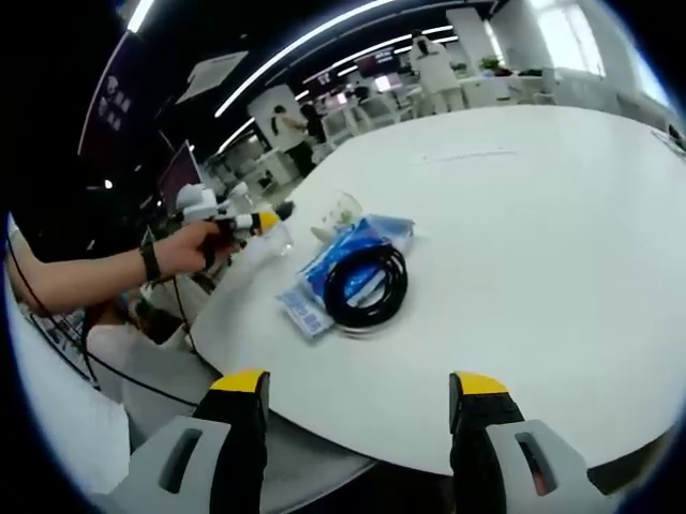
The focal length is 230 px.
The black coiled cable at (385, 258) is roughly 10.3 centimeters across.
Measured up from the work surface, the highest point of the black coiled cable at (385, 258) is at 3.3 centimeters.
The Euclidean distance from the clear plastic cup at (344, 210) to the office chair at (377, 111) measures 261.2 centimeters.
